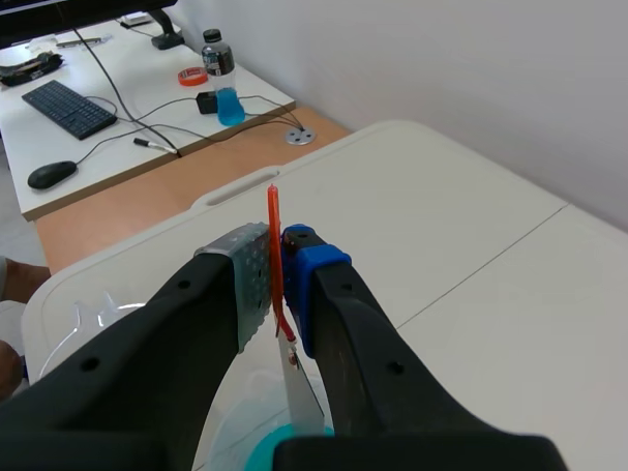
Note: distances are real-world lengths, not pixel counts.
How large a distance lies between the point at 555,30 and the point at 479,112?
166 millimetres

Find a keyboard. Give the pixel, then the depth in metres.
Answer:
[67,108], 1.111 metres

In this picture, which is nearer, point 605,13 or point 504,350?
point 504,350

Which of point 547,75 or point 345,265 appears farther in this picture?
point 547,75

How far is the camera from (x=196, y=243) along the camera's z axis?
1.486ft

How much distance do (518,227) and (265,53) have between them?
36.18 inches

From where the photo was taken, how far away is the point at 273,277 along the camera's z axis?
0.125m

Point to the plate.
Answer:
[301,395]

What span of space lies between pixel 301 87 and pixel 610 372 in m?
0.923

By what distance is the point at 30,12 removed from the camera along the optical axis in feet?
3.448

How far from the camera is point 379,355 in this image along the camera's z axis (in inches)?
2.66

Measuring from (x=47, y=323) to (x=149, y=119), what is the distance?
793 mm

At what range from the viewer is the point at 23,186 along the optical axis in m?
0.896

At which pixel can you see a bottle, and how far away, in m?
[222,78], 0.935 m

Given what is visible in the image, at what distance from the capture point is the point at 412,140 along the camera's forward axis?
56.1cm

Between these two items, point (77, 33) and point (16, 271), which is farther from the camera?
point (77, 33)

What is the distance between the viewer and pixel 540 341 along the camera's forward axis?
0.356 metres

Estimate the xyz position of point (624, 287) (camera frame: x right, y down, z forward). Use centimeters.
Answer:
(30.1, 5.0, 38.5)

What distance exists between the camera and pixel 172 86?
1.183 m

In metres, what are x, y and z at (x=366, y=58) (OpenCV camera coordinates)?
(0.106, -0.356, 0.805)
